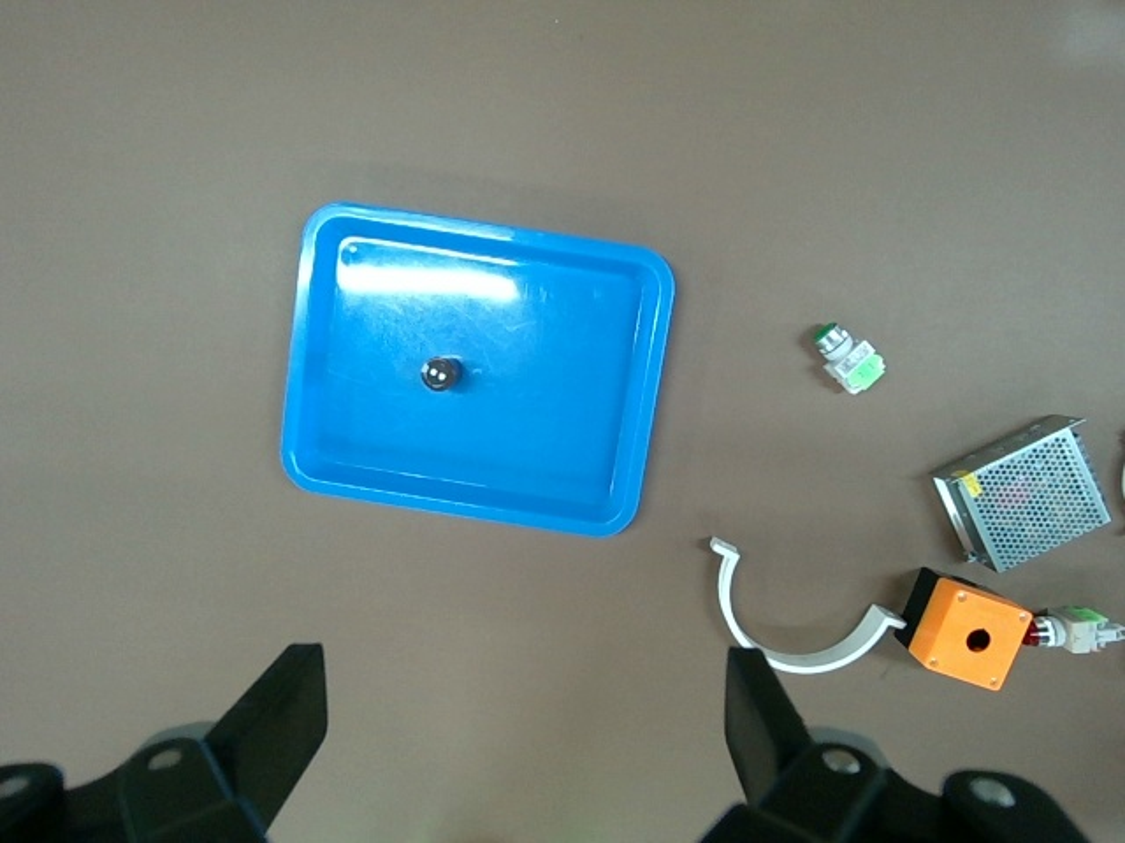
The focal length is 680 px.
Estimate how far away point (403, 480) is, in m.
0.647
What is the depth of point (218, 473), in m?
0.659
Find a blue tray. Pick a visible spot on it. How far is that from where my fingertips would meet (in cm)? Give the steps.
Where the fingertips would meet: pixel (525, 686), depth ≈ 16.4 cm
Blue tray: pixel (549, 324), depth ≈ 63.4 cm
Ahead = object depth - fingertip depth = 63.4 - 16.4 = 47.0 cm
Right of the fingertips ≈ -0.7 cm
Down from the fingertips ≈ -16.0 cm
Distance = √(ahead² + right² + down²) = √(47.0² + (-0.7)² + (-16.0)²) = 49.7 cm
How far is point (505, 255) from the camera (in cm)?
62.1
